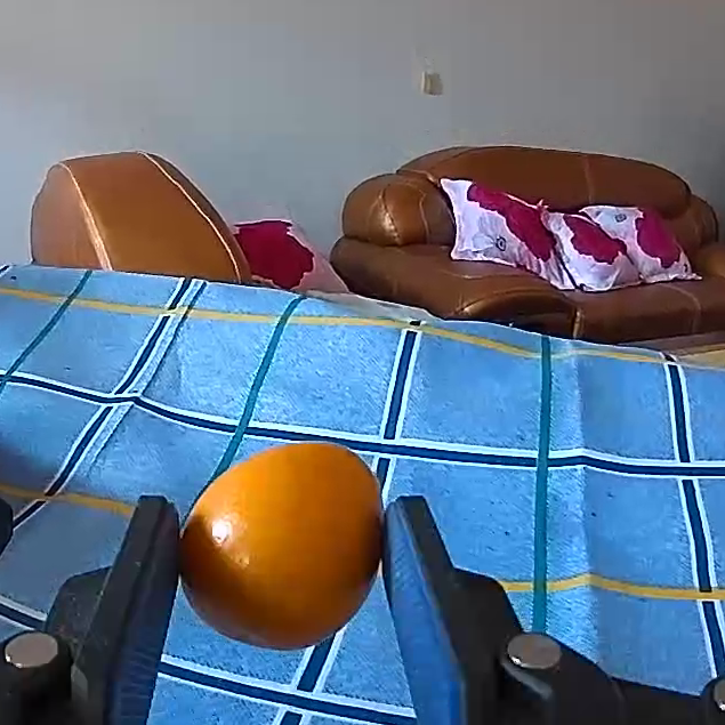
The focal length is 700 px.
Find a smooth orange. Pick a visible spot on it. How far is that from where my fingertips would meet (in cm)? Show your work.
Where the fingertips would meet: pixel (280, 528), depth ≈ 12.9 cm
Smooth orange: pixel (282, 540), depth ≈ 11.1 cm
Ahead = object depth - fingertip depth = 11.1 - 12.9 = -1.8 cm
Right of the fingertips ≈ 0.0 cm
Down from the fingertips ≈ -0.3 cm
Distance = √(ahead² + right² + down²) = √((-1.8)² + 0.0² + (-0.3)²) = 1.8 cm
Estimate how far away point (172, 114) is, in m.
2.507
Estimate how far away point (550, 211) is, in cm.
259.3
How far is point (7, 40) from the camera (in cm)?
221.7
